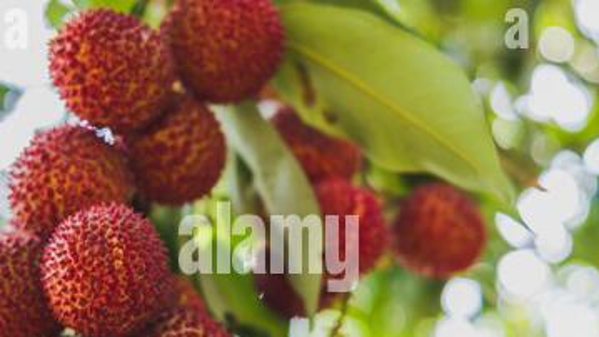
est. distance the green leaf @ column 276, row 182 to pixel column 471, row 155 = 0.05 m
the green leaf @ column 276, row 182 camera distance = 0.43 m
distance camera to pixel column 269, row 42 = 0.43 m
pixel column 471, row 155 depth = 0.42 m
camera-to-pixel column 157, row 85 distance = 0.40 m
